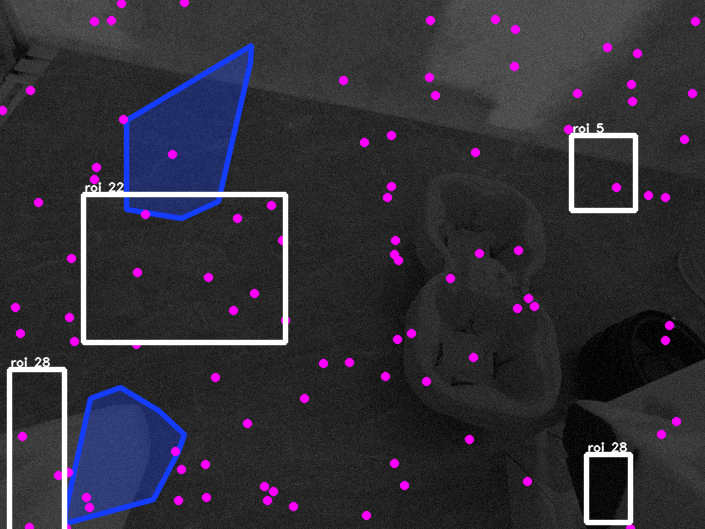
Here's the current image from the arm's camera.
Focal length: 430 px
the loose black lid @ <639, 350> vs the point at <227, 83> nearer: loose black lid @ <639, 350>
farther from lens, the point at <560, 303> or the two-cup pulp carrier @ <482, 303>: point at <560, 303>
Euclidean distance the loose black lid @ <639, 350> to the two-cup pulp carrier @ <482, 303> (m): 0.143
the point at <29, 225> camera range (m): 0.357
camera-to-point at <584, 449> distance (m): 0.086
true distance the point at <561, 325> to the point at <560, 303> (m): 0.025
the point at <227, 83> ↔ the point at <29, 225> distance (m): 0.266
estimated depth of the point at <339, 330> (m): 0.359
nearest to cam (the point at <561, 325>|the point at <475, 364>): point at <475, 364>
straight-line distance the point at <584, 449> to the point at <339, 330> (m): 0.279
